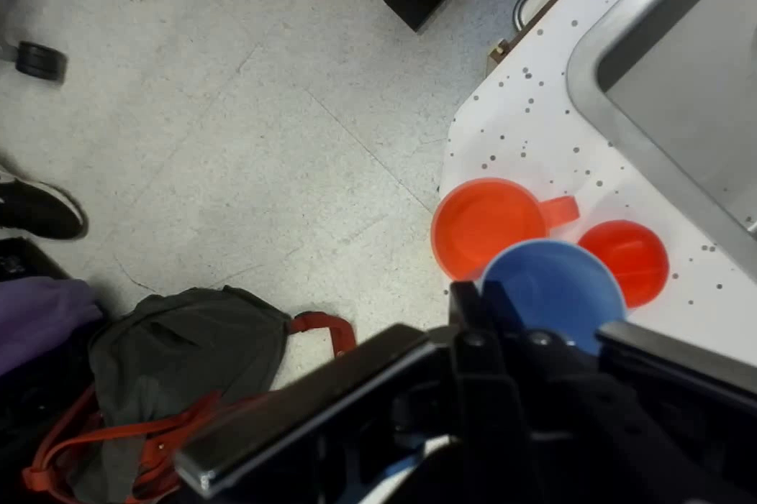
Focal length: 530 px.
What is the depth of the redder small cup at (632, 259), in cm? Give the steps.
Actual size ~ 4.5 cm
Opposite edges: (604, 222), (659, 293)
Size in the image = sqrt((659 - 604)**2 + (293 - 222)**2) = 90 px
Depth = focal length * actual size / size in the image = 530 * 4.5 / 90 = 26.5 cm
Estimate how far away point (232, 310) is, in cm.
85.0
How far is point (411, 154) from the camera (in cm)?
83.7
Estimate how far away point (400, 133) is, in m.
0.834
